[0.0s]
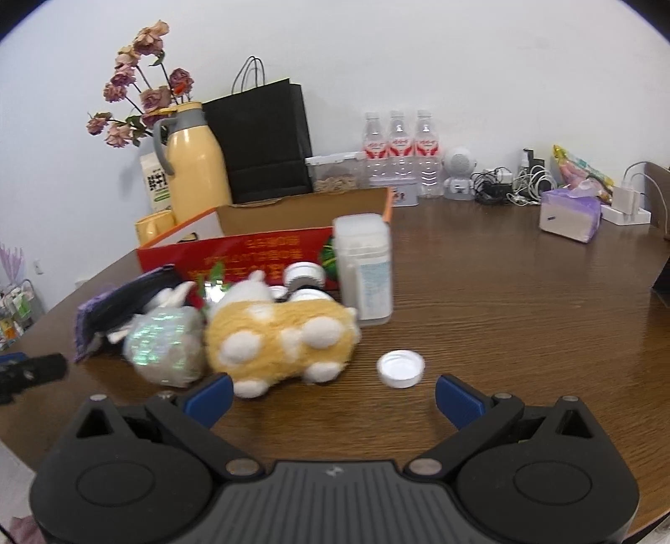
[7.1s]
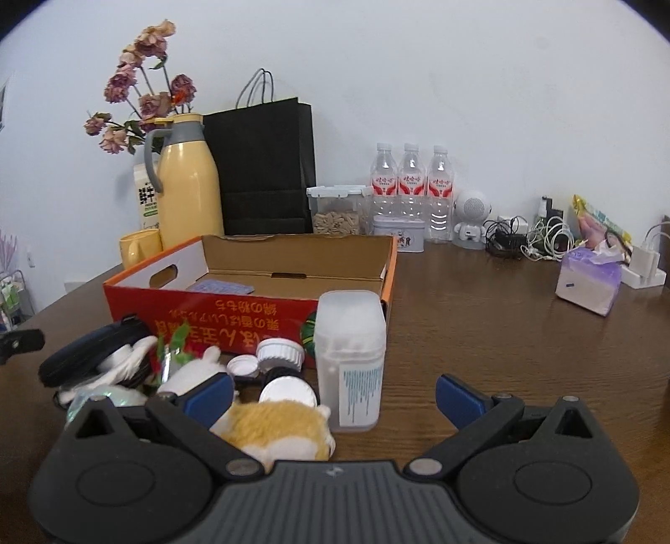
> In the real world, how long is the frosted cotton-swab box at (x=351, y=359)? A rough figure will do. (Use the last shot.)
approx. 10 centimetres
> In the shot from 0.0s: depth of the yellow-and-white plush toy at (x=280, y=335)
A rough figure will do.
approx. 19 centimetres
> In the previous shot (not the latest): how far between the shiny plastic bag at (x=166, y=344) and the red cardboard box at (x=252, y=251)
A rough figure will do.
approx. 15 centimetres
